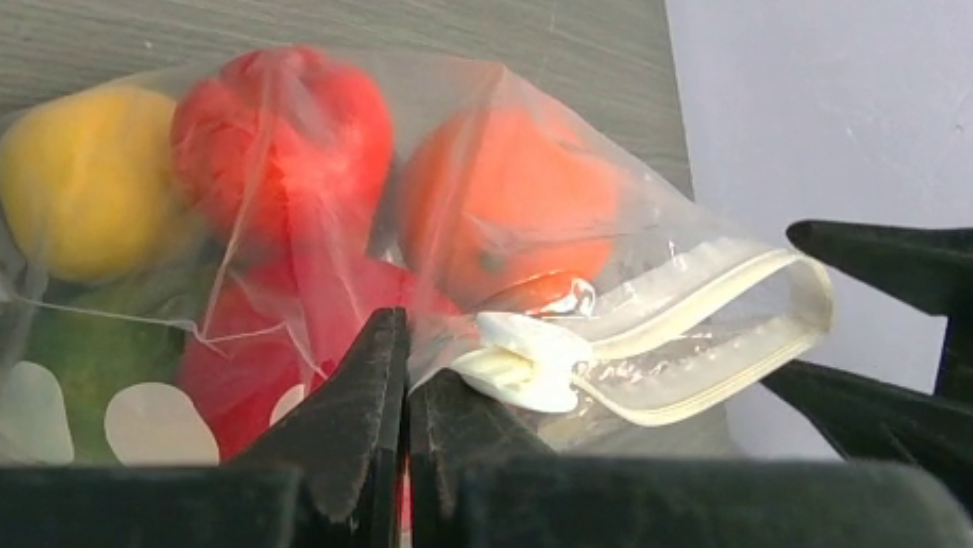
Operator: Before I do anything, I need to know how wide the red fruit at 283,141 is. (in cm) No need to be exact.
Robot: 6 cm.
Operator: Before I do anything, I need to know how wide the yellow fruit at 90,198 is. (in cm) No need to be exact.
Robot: 5 cm.
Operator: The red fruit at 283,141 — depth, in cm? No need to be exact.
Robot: 23 cm.
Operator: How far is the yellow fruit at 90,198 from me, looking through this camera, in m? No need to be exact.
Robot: 0.24 m.
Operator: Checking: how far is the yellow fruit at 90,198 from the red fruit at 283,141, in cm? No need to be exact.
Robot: 6 cm.
